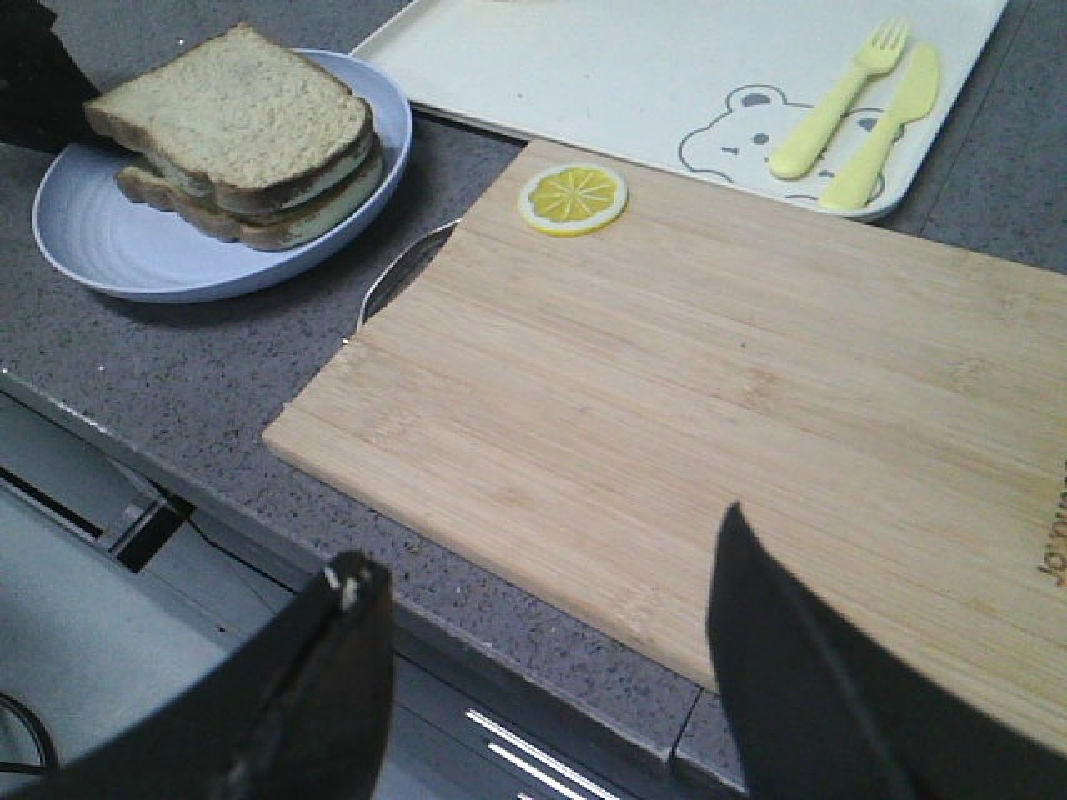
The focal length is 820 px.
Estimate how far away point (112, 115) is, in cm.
46.3
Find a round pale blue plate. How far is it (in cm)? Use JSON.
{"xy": [130, 250], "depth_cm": 48.5}
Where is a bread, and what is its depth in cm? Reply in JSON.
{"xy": [242, 120], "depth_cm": 46.0}
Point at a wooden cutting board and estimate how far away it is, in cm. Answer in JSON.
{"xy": [561, 407], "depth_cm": 35.8}
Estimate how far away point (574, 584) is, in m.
0.31
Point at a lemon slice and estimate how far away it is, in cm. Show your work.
Location: (572, 199)
Opposite edges: (519, 200), (626, 200)
Size in pixels = 626 − 519 = 107 px
Physical size ≈ 5.7 cm
Depth = focal length × physical size / size in pixels = 820 × 5.7 / 107 = 43.7 cm
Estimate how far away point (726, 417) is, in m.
0.34
